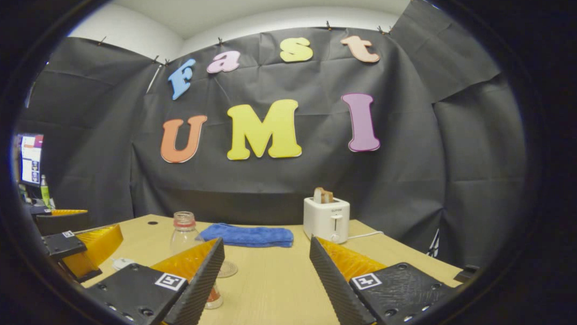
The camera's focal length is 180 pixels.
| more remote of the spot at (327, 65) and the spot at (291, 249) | the spot at (327, 65) |
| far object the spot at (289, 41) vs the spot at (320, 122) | the spot at (289, 41) |
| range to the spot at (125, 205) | 0.773 meters |
